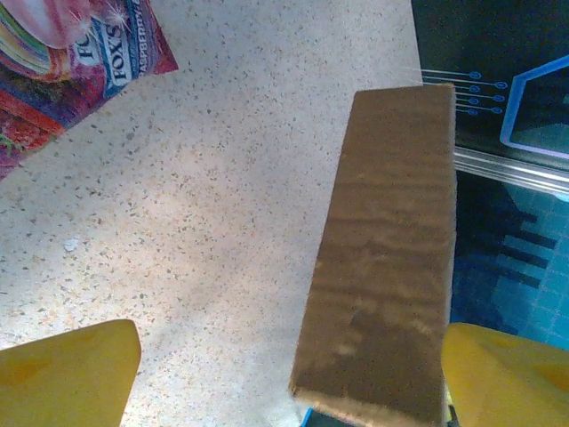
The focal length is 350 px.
Q: quick q: the spot at pixel column 478, row 140 under 10 inches from the cam?
A: No
Q: quick q: the spot at pixel column 75, row 223 under 3.9 inches from the cam?
A: No
Q: quick q: the spot at pixel column 75, row 203 under 3.4 inches from the cam?
A: No
Q: quick q: the spot at pixel column 276, row 69 under 7 inches from the cam?
A: No
Q: quick q: the spot at pixel column 244, row 233 under 20 inches from the cam?
A: Yes
Q: quick q: the spot at pixel column 234, row 127 under 9 inches from the cam?
A: No
